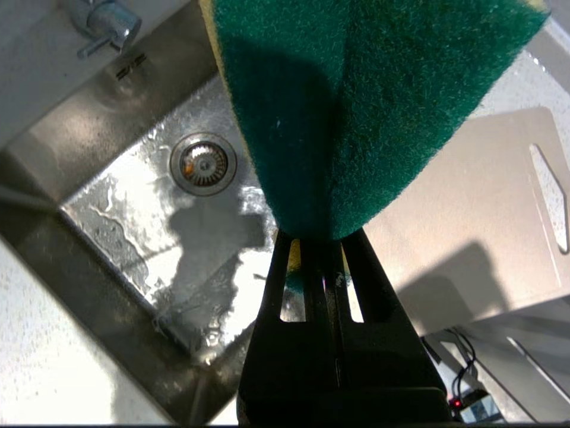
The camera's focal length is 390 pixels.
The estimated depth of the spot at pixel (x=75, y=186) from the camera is 25.6 inches.
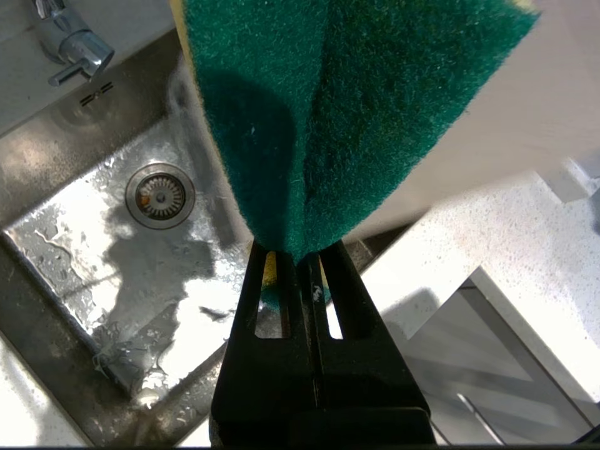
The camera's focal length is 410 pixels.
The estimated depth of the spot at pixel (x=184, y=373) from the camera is 25.5 inches.
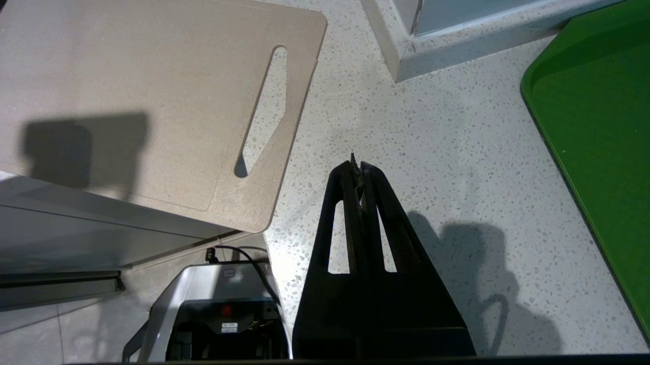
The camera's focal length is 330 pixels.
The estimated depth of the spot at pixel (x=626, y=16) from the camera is 11.1 inches.
